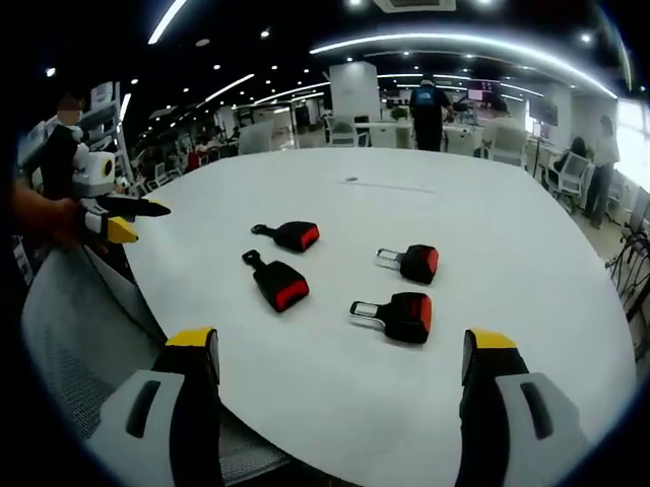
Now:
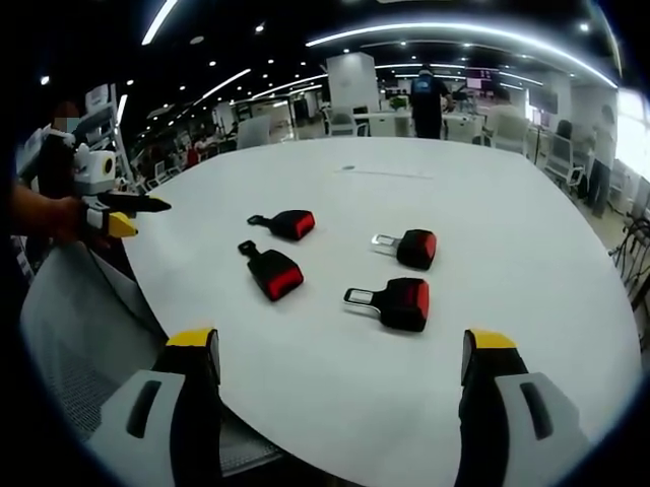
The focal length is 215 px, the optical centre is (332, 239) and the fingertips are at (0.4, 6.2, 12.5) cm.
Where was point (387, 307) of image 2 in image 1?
[391, 320]
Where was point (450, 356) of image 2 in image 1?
[450, 366]
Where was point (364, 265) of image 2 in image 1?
[368, 278]
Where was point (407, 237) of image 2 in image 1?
[410, 253]
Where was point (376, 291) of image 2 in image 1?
[380, 305]
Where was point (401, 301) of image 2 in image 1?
[405, 315]
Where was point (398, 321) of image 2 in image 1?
[402, 333]
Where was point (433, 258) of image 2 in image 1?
[435, 272]
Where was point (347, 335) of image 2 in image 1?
[353, 346]
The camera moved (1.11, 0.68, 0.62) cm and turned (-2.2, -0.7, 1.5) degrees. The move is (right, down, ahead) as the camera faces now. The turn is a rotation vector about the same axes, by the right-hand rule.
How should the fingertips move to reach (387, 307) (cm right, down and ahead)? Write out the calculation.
Same point in image 1: (391, 320)
Lens distortion: small
Without the rotation = (391, 320) rotated by (2.2, 0.7, -1.5) degrees = (395, 309)
Parallax in x = 395 - 387 = 8 px, too small to triangulate
Depth ≈ 19.4 cm
Right of the camera ≈ 5.3 cm
Down from the camera ≈ 6.5 cm
Offset = (right, down, depth) - fingertips = (5.3, 6.5, 19.4) - (0.4, 6.2, 12.5) = (4.9, 0.3, 6.9) cm
Is that point where the fingertips would close? no
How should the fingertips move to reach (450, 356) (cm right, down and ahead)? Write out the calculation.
Same point in image 1: (450, 366)
Lens distortion: too large to triangulate
Depth ≈ 15.4 cm
Right of the camera ≈ 10.9 cm
Down from the camera ≈ 10.8 cm
Offset = (right, down, depth) - fingertips = (10.9, 10.8, 15.4) - (0.4, 6.2, 12.5) = (10.5, 4.6, 2.9) cm
Is that point where the fingertips would close? no
